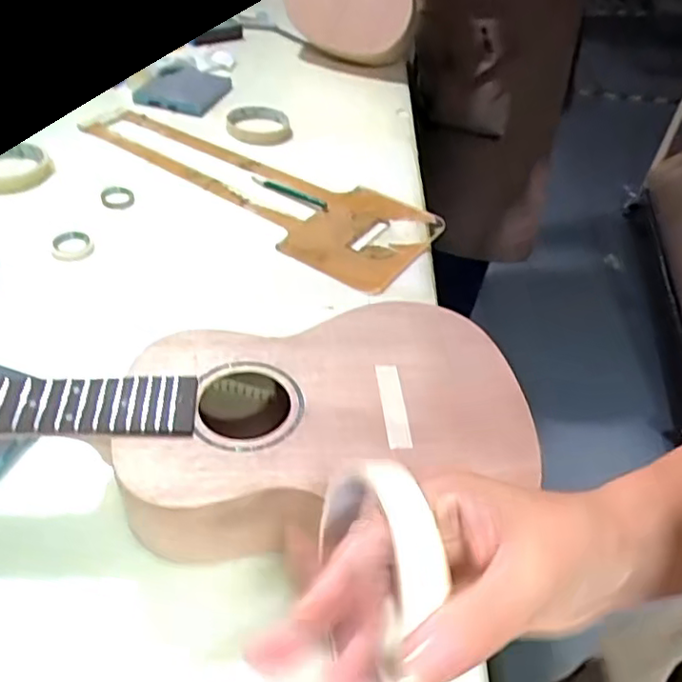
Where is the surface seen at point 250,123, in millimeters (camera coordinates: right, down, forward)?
(-114, -275, 810)

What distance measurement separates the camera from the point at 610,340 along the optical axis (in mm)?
1826

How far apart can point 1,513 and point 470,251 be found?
97.2cm

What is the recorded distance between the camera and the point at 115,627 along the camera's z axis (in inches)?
14.88

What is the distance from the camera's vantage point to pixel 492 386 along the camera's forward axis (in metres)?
0.436

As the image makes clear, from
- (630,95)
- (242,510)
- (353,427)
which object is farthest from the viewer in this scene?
(630,95)

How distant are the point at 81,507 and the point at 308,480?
0.546 feet

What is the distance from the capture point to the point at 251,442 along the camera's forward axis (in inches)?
15.53

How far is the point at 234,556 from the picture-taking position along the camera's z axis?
1.330ft

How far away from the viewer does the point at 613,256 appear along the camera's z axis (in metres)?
1.795

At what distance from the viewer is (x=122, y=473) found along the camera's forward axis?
37.2 centimetres

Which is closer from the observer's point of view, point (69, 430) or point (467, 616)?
point (467, 616)

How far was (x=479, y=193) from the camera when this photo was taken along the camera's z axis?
42.81 inches

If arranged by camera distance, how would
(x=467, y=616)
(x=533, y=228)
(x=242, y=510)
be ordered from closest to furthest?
1. (x=467, y=616)
2. (x=242, y=510)
3. (x=533, y=228)

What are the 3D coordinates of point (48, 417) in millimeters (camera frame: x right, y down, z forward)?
(-178, 47, 391)

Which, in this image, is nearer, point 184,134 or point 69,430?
point 69,430

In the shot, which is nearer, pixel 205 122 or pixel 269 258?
pixel 269 258

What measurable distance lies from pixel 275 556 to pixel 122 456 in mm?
118

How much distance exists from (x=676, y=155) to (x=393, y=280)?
4.793 feet

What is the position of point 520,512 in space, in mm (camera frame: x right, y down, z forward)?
(65, 62, 231)

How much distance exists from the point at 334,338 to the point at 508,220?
79.7cm

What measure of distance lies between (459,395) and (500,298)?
1.289m

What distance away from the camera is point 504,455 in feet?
1.319
